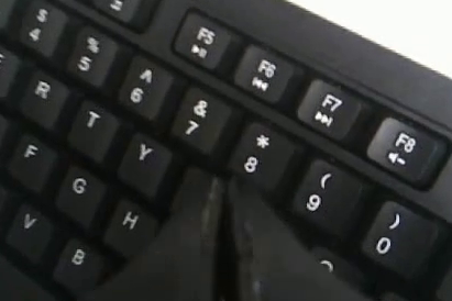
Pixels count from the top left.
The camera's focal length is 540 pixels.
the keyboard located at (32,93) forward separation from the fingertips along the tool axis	0.06 meters
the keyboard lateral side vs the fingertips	left
